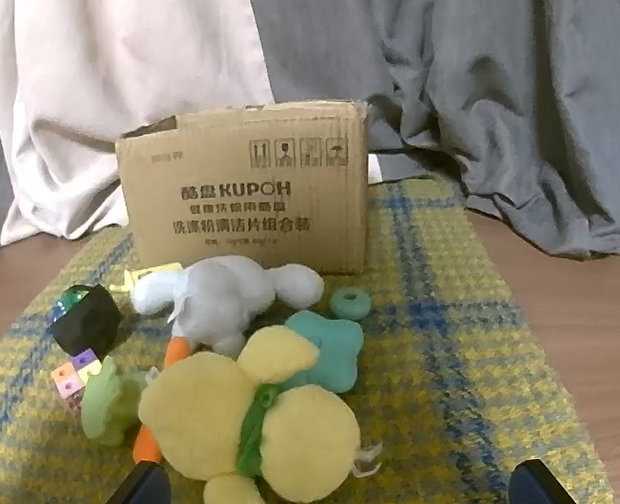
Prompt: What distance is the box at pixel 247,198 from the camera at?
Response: 36.2 centimeters

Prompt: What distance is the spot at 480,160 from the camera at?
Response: 56.1 centimeters

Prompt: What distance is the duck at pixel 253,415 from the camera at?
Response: 18.7 centimeters

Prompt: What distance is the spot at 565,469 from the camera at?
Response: 18.0 centimeters

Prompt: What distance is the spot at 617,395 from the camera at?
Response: 23.3 centimeters

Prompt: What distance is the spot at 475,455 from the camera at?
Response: 19.9 centimeters

